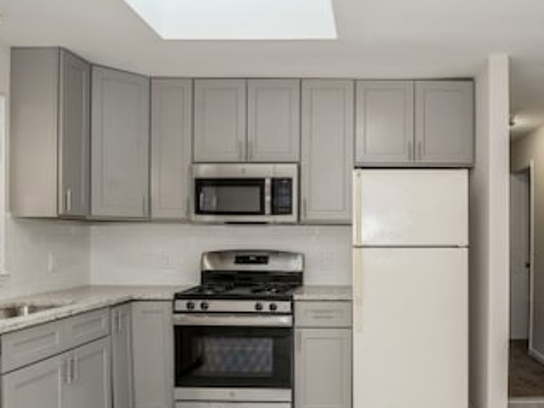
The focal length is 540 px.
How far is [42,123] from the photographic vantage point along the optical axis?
11.7 ft

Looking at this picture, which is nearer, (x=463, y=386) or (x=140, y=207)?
(x=463, y=386)

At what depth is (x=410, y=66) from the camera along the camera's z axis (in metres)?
3.42

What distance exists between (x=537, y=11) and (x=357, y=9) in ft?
2.89

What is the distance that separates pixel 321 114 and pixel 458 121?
958mm

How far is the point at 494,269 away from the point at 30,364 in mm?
2479

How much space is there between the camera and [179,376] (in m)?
3.50

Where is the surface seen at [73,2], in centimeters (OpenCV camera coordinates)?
(-91, -94, 287)

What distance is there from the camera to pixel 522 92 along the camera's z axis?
3.91 meters

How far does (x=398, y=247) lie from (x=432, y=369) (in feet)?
2.59

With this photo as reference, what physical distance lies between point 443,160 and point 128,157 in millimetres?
2149

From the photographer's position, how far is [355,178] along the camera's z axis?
327 centimetres

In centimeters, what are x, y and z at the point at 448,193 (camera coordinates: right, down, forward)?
(109, -6, 318)

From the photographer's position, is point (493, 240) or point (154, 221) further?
point (154, 221)

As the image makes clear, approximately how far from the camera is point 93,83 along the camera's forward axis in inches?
152

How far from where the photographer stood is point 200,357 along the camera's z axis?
11.6 feet

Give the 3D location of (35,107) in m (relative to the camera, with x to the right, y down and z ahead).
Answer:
(-1.36, -0.55, 3.59)

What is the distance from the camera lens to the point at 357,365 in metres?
3.23

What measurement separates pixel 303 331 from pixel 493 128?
1743 millimetres

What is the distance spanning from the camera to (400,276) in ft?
10.5
